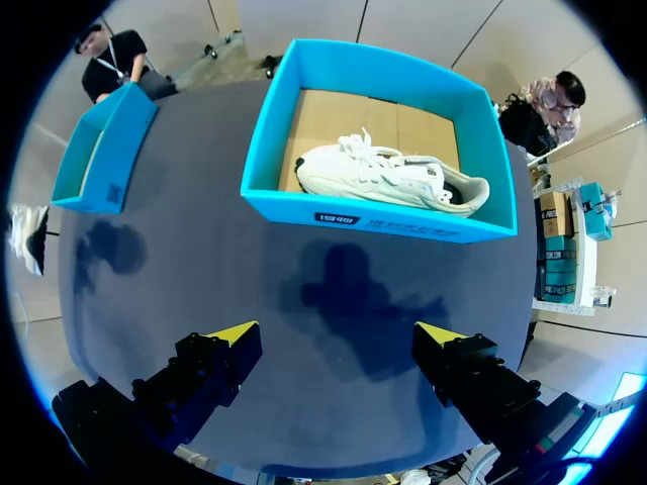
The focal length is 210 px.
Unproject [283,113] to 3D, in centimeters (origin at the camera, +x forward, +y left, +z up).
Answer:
(28.0, 8.6, 21.3)

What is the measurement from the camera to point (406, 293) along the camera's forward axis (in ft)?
1.16

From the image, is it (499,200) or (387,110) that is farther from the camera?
(387,110)

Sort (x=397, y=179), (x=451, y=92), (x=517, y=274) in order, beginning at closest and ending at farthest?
(x=397, y=179), (x=451, y=92), (x=517, y=274)

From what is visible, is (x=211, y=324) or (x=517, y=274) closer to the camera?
(x=211, y=324)

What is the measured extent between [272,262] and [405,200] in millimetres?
225

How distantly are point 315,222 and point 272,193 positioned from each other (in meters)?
0.12

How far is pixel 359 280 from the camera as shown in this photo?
1.134 ft

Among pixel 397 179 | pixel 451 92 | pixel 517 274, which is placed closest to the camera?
pixel 397 179

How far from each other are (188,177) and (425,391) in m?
0.65

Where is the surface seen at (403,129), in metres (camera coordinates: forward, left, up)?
(0.370, -0.134, 0.241)

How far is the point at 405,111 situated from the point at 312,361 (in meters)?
0.53

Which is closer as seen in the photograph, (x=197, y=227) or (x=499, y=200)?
(x=499, y=200)

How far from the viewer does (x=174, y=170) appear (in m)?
0.32

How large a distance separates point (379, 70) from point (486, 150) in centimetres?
24.6

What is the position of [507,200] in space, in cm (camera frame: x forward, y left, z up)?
(24.9, -26.7, 7.5)

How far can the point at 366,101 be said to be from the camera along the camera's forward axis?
1.197 feet

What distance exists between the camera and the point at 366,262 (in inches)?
13.72

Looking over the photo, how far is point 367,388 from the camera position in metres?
0.33

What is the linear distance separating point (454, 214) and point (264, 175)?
10.69 inches

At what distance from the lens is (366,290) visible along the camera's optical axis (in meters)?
0.35

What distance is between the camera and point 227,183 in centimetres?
33.4

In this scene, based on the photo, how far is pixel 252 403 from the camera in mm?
309
